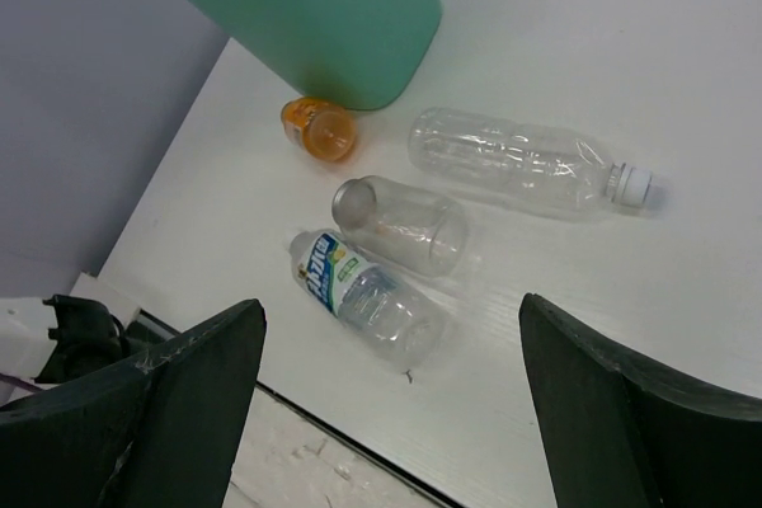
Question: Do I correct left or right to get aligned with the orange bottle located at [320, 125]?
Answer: Left.

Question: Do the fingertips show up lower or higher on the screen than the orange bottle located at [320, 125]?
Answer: Lower.

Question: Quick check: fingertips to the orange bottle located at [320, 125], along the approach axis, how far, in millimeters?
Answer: 371mm.

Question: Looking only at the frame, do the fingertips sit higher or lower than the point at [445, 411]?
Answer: Higher.

